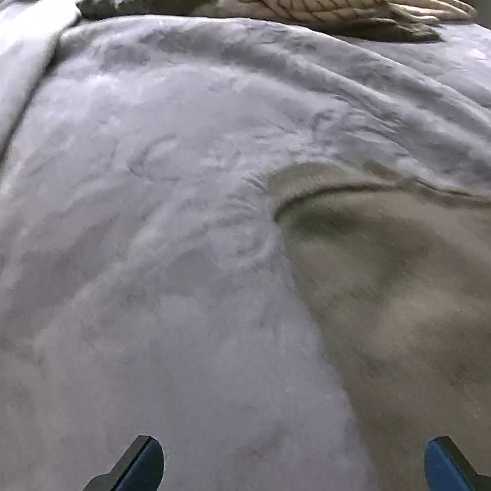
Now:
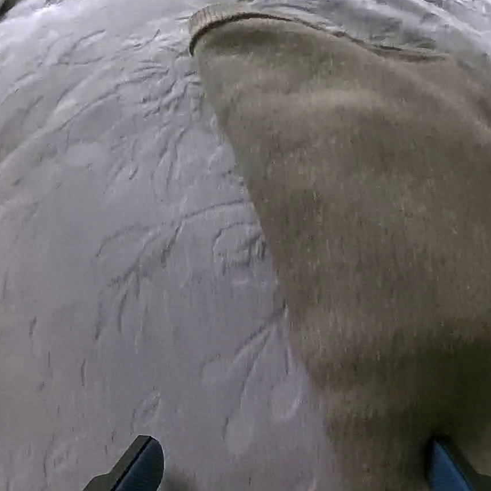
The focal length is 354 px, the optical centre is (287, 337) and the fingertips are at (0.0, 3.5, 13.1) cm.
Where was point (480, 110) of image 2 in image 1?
out of view
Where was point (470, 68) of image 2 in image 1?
out of view
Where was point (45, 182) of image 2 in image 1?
[135, 329]
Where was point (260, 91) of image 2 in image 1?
[351, 297]
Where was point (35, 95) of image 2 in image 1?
[109, 210]
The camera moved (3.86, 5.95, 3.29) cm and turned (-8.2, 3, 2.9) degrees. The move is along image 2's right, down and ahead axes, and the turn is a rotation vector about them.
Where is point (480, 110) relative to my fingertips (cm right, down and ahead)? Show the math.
Same point in image 1: out of view, so can't triangulate
Depth ≈ 15.3 cm
Right of the camera ≈ 11.3 cm
Down from the camera ≈ -13.4 cm
Offset = (right, down, depth) - fingertips = (11.3, -13.4, 15.3) - (0.0, 3.5, 13.1) = (11.3, -16.9, 2.2) cm
If I closed now, would that point be between the fingertips? no
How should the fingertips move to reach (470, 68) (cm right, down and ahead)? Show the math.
Same point in image 1: out of view, so can't triangulate
Depth ≈ 16.9 cm
Right of the camera ≈ 12.9 cm
Down from the camera ≈ -19.0 cm
Offset = (right, down, depth) - fingertips = (12.9, -19.0, 16.9) - (0.0, 3.5, 13.1) = (12.9, -22.5, 3.8) cm
If I closed now, would that point be between the fingertips? no
